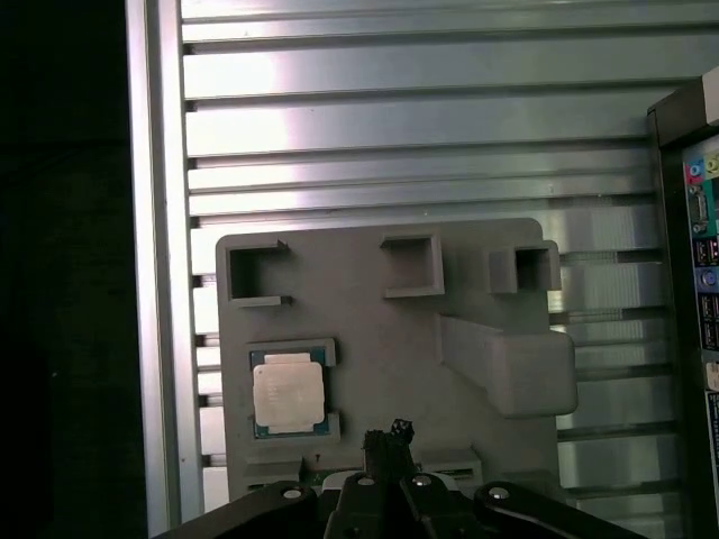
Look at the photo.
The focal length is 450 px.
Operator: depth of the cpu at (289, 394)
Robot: 27.6 centimetres
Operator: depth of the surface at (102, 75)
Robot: 113.5 centimetres
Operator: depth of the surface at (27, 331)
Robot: 112.4 centimetres
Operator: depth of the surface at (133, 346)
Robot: 112.4 centimetres
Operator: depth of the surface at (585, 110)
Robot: 30.8 centimetres
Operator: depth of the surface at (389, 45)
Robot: 30.6 centimetres
